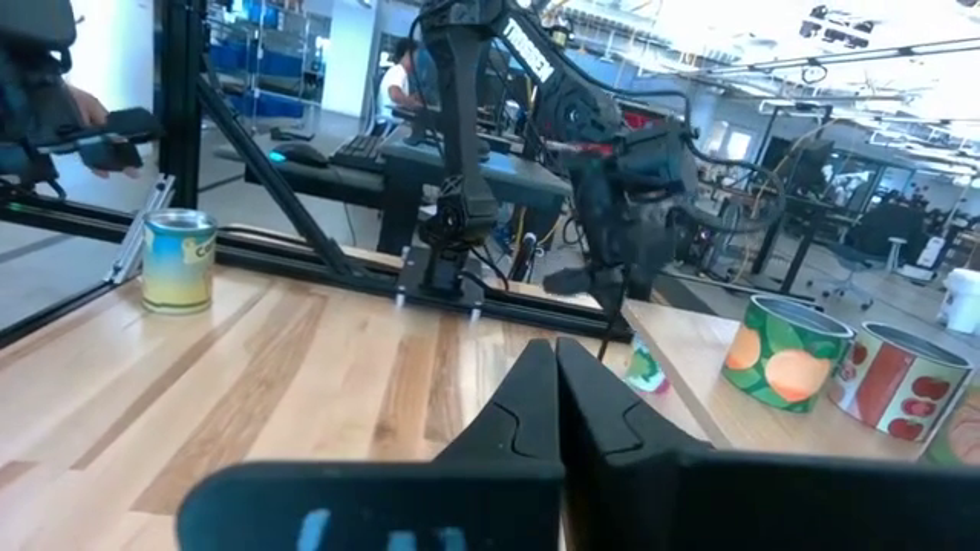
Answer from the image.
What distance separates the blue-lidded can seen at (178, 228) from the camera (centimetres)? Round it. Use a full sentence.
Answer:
The range from the camera to the blue-lidded can seen at (178, 228) is 50 centimeters.
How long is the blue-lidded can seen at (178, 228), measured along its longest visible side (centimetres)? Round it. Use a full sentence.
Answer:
Physically, the blue-lidded can seen at (178, 228) is about 11 centimeters in length.
